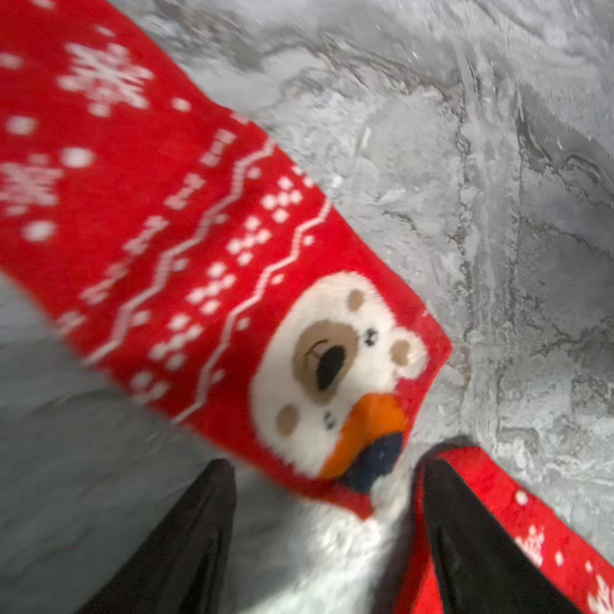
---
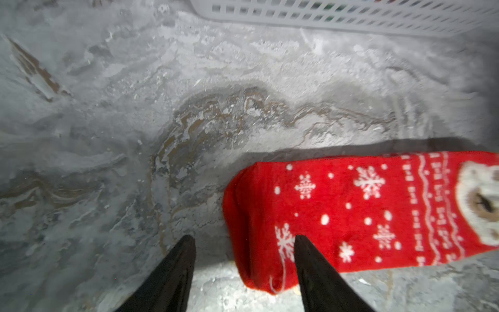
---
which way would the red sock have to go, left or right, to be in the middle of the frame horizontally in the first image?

right

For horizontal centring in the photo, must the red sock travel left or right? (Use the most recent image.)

left

